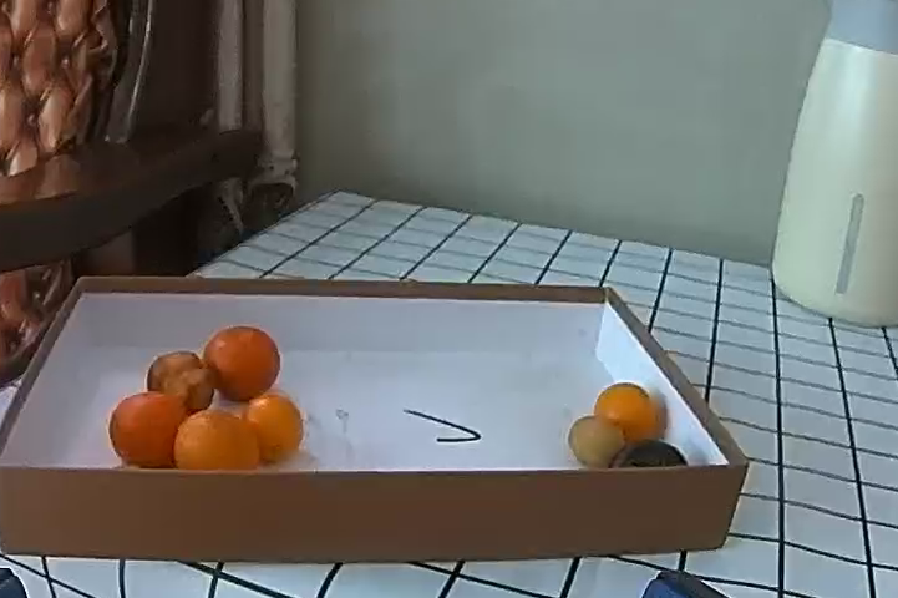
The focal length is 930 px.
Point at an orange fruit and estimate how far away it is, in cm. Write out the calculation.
Location: (216, 440)
Edges: (176, 440), (257, 440)
Span in the image = 257 - 176 = 81 px
Actual span: about 3.7 cm
Depth = focal length * actual span / span in the image = 930 * 3.7 / 81 = 42.5 cm
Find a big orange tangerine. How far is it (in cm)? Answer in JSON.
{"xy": [147, 417], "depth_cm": 43.6}
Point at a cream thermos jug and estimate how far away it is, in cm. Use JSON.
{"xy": [867, 170], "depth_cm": 61.3}
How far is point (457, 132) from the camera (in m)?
0.88
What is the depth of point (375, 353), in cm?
57.4
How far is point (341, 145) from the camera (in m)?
0.93
